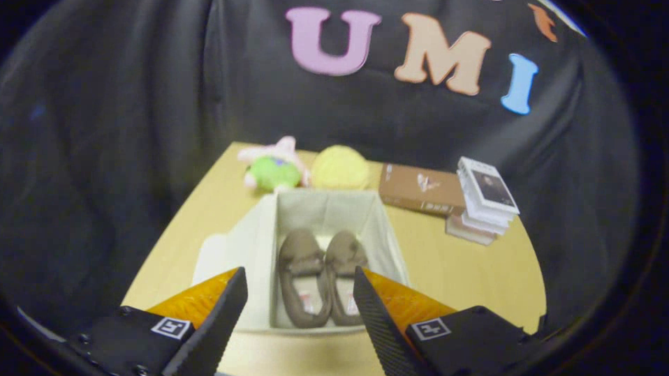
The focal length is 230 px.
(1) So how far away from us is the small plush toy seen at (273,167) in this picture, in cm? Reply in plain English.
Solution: Along the camera's viewing axis, the small plush toy seen at (273,167) is 54.8 centimeters out.
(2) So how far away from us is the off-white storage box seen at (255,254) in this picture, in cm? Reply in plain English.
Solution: Along the camera's viewing axis, the off-white storage box seen at (255,254) is 28.5 centimeters out.
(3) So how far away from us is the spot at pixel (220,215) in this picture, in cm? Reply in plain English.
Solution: Along the camera's viewing axis, the spot at pixel (220,215) is 53.4 centimeters out.
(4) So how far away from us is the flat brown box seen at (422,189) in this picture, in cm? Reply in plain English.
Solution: Along the camera's viewing axis, the flat brown box seen at (422,189) is 64.1 centimeters out.
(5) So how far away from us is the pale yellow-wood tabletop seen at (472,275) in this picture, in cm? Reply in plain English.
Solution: Along the camera's viewing axis, the pale yellow-wood tabletop seen at (472,275) is 47.0 centimeters out.
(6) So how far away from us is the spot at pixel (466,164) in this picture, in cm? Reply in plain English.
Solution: Along the camera's viewing axis, the spot at pixel (466,164) is 71.8 centimeters out.
